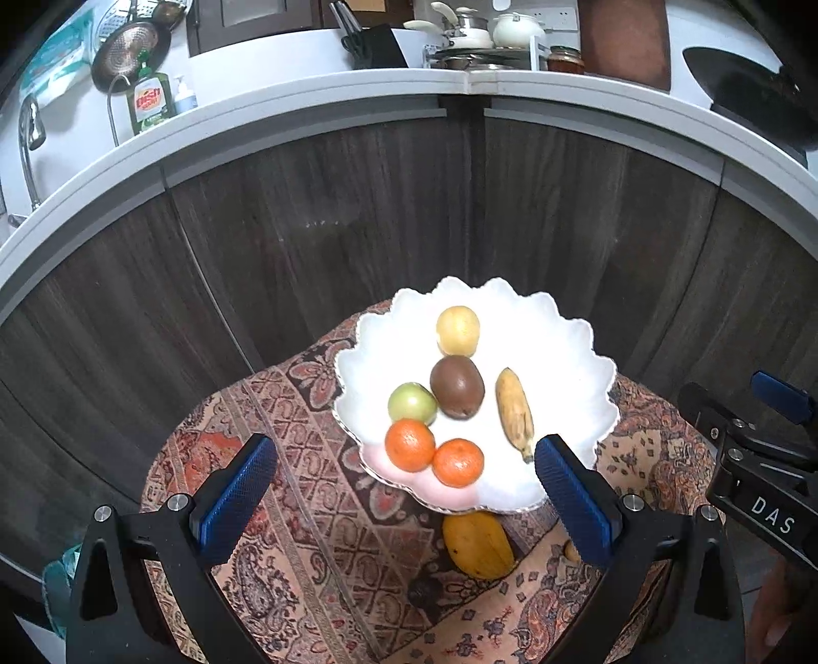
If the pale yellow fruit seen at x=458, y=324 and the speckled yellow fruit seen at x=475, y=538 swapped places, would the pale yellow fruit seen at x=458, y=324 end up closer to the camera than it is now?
yes
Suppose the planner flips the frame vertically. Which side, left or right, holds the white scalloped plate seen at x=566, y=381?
right
